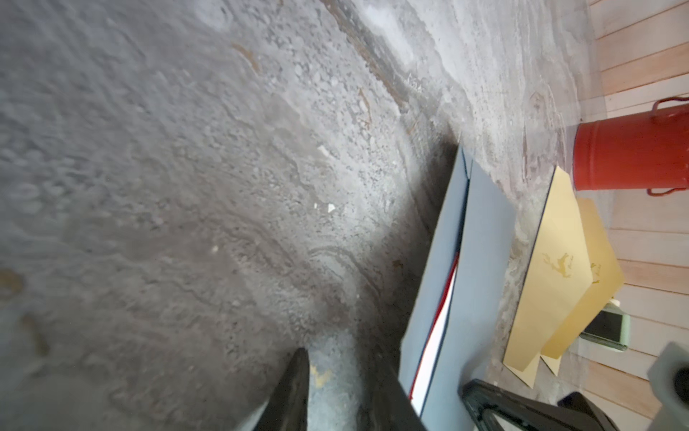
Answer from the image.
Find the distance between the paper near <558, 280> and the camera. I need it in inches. About 9.5 inches
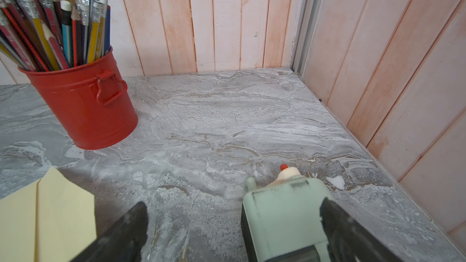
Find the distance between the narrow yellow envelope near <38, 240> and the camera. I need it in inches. About 7.0 inches
